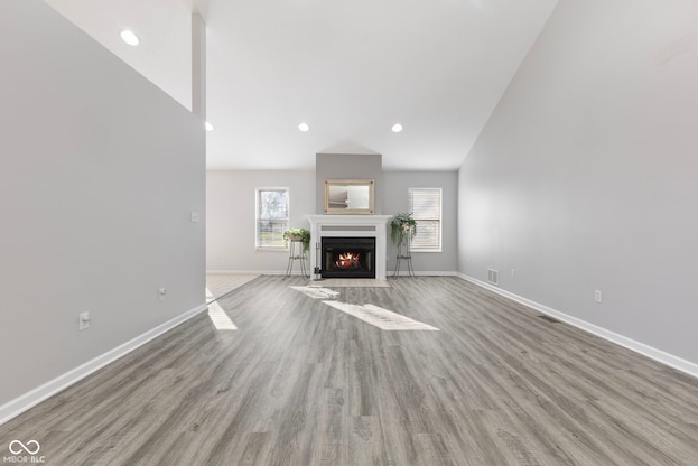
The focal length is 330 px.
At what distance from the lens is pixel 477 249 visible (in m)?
6.32

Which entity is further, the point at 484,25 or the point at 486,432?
the point at 484,25

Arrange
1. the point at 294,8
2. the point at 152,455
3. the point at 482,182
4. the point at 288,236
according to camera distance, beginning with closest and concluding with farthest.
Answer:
1. the point at 152,455
2. the point at 294,8
3. the point at 482,182
4. the point at 288,236

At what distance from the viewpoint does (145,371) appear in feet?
7.80

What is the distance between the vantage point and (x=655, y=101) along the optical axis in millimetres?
2656

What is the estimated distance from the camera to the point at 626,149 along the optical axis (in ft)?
9.59

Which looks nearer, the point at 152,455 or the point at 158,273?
the point at 152,455

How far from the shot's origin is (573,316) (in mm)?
3610

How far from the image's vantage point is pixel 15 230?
1.82 metres

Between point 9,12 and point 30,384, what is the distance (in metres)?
2.08

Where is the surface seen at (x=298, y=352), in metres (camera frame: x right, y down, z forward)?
(-0.43, 1.01, 2.77)

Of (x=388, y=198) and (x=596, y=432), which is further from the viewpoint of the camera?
(x=388, y=198)

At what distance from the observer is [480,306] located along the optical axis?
176 inches

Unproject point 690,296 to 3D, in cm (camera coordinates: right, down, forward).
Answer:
(253, 47, 239)

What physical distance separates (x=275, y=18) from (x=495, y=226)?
450 cm

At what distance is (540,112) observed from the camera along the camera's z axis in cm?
421

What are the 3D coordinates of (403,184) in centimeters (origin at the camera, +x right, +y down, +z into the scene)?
(130, -116, 772)

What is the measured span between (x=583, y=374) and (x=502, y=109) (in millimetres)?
4322

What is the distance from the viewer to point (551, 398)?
2.00 m

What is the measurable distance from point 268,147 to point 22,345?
552 cm

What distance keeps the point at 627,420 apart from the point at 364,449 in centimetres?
146

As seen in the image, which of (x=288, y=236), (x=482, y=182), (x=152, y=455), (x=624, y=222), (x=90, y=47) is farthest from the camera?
(x=288, y=236)

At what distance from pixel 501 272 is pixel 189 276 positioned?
462cm
